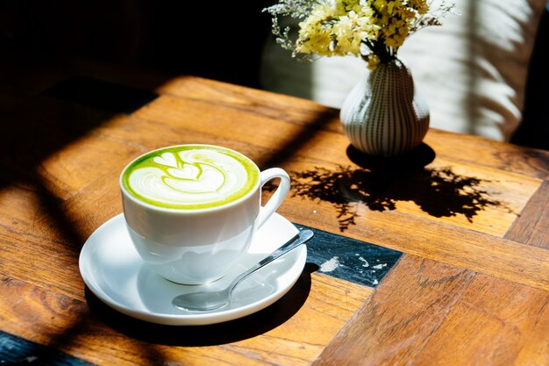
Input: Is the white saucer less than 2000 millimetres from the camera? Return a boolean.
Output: true
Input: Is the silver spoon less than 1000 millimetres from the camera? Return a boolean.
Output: true
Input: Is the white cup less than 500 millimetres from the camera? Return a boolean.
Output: false
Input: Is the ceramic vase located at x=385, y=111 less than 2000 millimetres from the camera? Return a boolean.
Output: true
